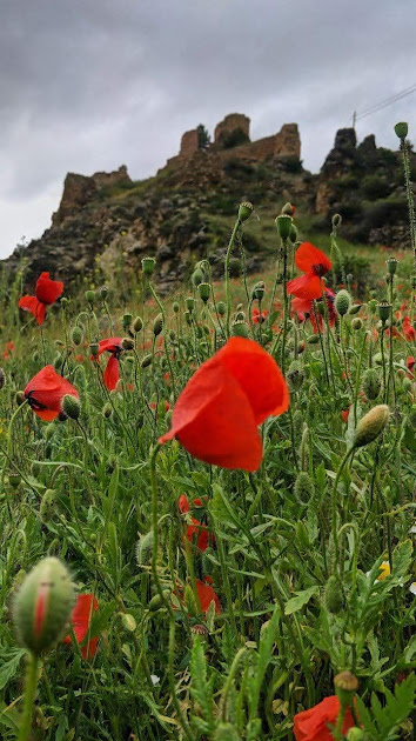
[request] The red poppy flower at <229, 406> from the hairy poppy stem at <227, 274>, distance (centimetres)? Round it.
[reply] Around 26cm
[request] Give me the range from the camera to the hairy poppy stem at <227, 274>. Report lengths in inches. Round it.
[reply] Around 26in
